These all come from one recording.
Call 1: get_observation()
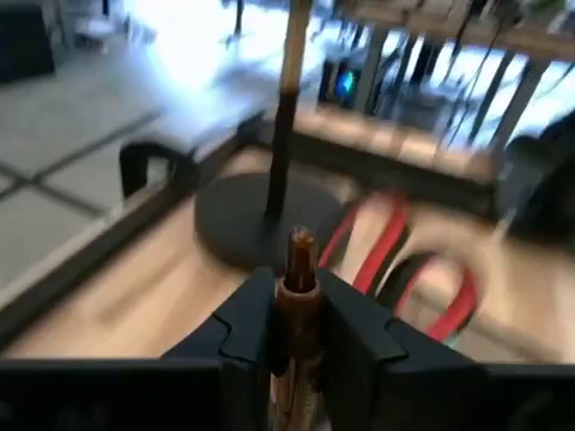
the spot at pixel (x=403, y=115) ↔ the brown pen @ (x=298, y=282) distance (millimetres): 2495
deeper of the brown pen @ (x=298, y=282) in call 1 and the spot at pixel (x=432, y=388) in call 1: brown pen @ (x=298, y=282) in call 1
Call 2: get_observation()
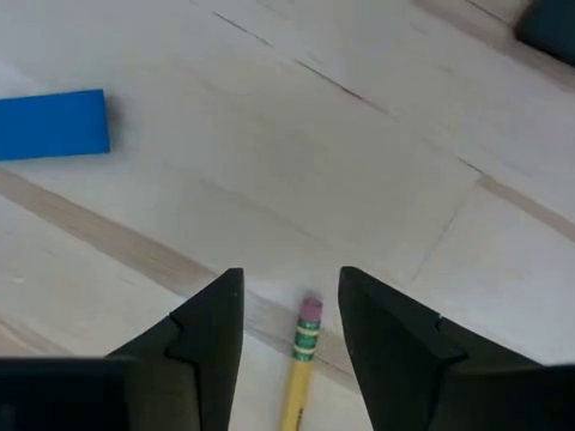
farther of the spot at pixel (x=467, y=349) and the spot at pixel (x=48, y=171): spot at pixel (x=48, y=171)
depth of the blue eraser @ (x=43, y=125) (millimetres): 127
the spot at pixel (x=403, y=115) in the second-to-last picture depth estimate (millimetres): 2402
